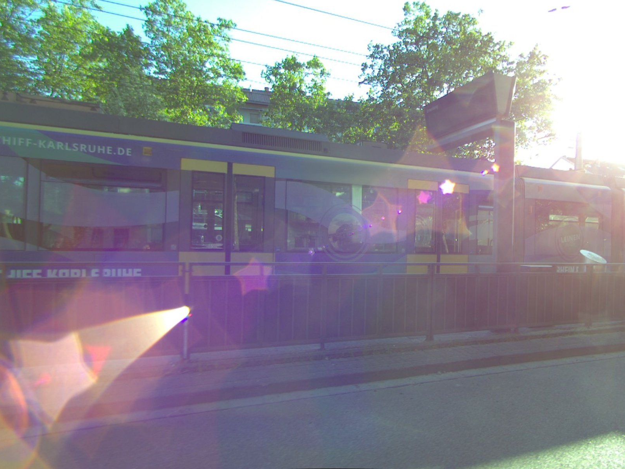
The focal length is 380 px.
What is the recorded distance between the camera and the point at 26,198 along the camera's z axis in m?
5.72

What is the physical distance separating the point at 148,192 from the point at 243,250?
1.70m

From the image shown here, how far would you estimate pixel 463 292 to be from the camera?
193 inches

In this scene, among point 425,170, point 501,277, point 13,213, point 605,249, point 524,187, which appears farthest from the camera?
point 605,249

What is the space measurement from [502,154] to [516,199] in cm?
397

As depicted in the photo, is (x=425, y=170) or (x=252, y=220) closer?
(x=252, y=220)

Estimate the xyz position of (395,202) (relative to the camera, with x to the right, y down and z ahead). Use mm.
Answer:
(1668, -612, 7611)

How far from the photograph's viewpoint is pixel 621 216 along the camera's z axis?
9.65m

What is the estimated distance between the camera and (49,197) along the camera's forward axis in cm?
578

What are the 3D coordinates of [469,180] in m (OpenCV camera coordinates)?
(3.41, -1.13, 8.13)

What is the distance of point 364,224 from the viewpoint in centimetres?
733

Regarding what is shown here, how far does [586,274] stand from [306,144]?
5.05 m

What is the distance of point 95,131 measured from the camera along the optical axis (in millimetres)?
5940

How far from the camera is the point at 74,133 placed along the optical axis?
231 inches

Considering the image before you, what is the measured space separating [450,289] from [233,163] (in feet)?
13.1

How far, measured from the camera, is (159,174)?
20.4 feet

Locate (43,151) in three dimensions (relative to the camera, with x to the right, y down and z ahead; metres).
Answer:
(-3.81, -1.14, 5.77)

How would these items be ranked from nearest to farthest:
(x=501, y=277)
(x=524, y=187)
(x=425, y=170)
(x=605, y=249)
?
(x=501, y=277), (x=425, y=170), (x=524, y=187), (x=605, y=249)

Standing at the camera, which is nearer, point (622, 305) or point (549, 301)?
point (549, 301)

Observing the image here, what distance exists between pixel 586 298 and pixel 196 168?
642 cm

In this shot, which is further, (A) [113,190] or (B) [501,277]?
(A) [113,190]

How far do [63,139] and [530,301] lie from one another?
23.3ft

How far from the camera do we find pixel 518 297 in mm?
5182
